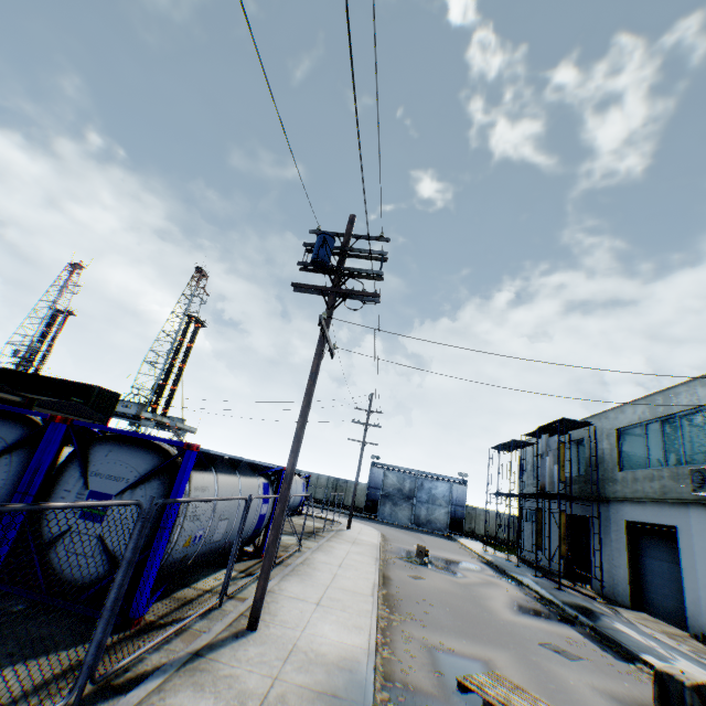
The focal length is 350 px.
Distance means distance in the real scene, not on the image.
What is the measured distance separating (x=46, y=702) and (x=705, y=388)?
2116 cm

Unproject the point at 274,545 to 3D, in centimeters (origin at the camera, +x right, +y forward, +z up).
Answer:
(-159, 712, -389)

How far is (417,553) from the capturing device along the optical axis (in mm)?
19281

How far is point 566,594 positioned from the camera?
17344 millimetres

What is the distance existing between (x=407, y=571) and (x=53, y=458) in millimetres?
14345

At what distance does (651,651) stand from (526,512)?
22.0 m

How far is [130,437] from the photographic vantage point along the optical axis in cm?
726

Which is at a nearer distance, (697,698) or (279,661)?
(279,661)

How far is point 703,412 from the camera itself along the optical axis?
1487 centimetres

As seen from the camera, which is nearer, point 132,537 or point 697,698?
point 132,537

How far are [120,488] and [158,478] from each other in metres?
0.66

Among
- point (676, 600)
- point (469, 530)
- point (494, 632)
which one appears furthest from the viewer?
point (469, 530)

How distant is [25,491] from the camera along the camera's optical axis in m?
6.83

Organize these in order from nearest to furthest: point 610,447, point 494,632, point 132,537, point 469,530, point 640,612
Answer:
point 132,537
point 494,632
point 640,612
point 610,447
point 469,530

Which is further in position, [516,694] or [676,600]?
[676,600]

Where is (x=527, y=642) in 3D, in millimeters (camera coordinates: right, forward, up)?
(4853, 9797, -8036)

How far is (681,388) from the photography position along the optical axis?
15945 millimetres

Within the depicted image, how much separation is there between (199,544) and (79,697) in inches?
153

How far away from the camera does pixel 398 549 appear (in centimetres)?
2161

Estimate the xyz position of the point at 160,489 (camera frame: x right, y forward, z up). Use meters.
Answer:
(-3.68, 6.75, -2.61)

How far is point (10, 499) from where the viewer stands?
6898 millimetres

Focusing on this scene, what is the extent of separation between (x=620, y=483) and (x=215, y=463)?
21.0m

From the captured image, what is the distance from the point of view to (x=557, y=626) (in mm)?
12102
